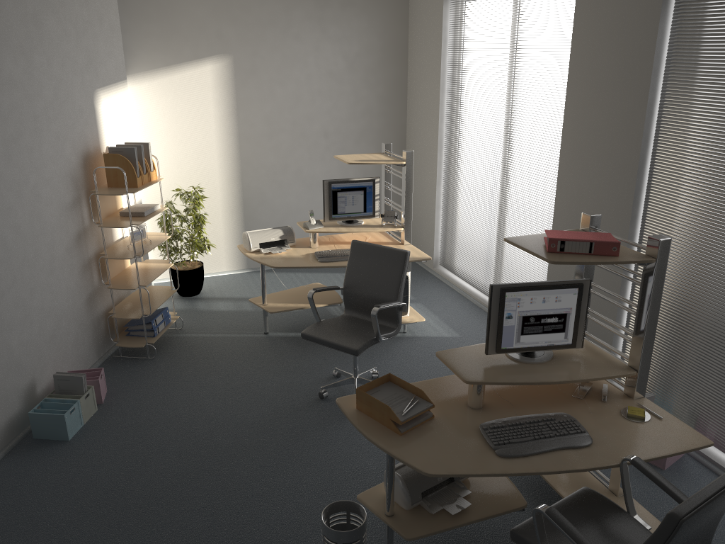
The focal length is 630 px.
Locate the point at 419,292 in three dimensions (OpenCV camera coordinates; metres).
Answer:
(0.59, 0.22, 6.50)

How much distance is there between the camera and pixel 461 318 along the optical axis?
19.3 ft

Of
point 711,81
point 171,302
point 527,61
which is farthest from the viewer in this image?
point 171,302

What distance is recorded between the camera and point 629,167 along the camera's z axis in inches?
163

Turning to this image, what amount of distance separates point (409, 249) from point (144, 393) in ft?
8.02

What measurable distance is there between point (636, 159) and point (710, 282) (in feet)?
2.98

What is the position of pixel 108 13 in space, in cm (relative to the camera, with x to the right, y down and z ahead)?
(-203, -207, 503)

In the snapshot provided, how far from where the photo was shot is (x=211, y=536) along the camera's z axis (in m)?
3.27

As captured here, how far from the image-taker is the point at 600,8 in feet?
13.8

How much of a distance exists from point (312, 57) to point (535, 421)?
4.95 meters

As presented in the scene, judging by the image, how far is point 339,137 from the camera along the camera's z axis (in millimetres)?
7032

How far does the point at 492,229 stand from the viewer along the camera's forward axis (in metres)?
5.91

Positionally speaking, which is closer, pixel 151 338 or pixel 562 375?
pixel 562 375

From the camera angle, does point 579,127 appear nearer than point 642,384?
No

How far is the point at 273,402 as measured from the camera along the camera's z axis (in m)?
4.50

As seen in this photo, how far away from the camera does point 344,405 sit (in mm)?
3096

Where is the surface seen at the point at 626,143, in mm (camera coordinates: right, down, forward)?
(1736, -844, 4122)

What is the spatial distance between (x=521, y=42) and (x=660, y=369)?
2.80 meters

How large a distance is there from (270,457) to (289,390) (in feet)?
2.66

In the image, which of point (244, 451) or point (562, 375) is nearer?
point (562, 375)

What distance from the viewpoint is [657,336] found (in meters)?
4.17

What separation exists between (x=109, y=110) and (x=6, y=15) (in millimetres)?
1292

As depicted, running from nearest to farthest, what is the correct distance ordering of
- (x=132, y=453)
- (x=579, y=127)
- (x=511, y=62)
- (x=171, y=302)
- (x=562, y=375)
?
(x=562, y=375)
(x=132, y=453)
(x=579, y=127)
(x=511, y=62)
(x=171, y=302)
